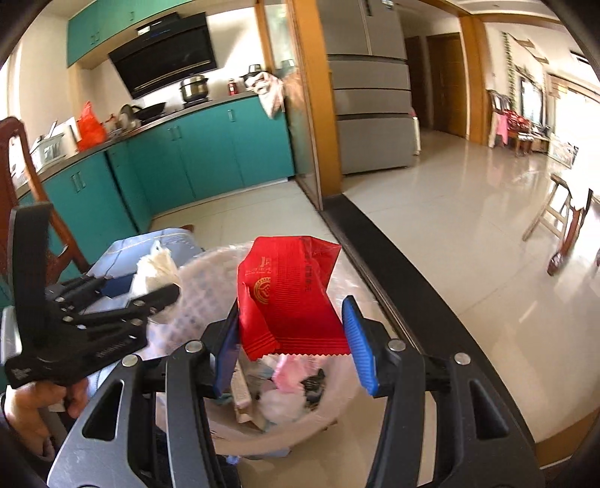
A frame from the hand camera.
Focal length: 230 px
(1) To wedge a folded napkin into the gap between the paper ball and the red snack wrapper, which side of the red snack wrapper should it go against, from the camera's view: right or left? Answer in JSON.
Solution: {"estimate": "left"}
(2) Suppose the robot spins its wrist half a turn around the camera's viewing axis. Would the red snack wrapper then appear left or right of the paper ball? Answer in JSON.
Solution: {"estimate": "left"}
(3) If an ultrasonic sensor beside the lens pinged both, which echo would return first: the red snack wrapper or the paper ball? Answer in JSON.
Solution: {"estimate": "the red snack wrapper"}
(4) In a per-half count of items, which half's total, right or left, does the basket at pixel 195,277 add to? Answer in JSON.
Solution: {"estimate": "left"}
